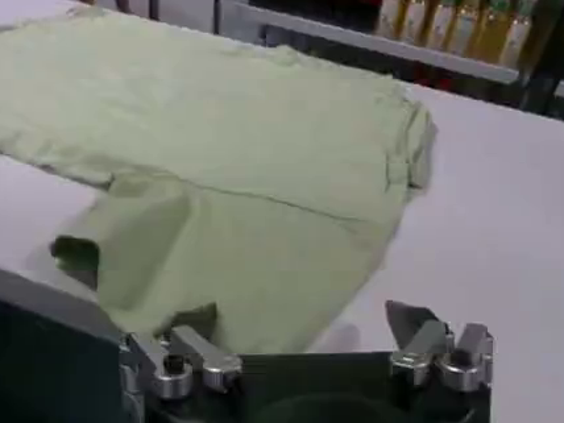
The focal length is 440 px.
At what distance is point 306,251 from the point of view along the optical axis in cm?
29.5

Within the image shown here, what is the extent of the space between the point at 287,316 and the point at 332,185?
0.162 metres

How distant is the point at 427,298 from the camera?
276mm

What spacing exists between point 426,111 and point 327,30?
885 millimetres

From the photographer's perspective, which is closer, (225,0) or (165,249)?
(165,249)

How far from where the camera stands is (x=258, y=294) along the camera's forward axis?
256mm

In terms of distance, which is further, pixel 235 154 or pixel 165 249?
pixel 235 154

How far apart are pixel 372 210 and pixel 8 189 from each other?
0.881 feet

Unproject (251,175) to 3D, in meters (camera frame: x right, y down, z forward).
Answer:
(-0.026, -0.030, 0.370)

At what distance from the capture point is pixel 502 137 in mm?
547

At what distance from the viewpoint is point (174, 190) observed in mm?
310

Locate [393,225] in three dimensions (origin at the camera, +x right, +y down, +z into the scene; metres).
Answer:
(0.087, 0.012, 0.340)

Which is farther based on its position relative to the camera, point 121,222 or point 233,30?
point 233,30

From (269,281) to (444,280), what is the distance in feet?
0.400

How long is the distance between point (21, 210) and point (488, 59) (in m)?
1.326

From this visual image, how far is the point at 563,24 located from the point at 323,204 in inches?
43.18

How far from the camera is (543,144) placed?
1.815 ft

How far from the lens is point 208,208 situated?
32.0 centimetres

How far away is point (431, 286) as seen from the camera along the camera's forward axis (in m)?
0.286

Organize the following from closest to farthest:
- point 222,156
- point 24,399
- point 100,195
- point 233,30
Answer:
point 100,195 → point 222,156 → point 24,399 → point 233,30

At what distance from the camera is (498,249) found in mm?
337

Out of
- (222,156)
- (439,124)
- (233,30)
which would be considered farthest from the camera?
(233,30)

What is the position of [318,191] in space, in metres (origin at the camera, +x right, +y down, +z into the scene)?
(0.030, -0.016, 0.366)
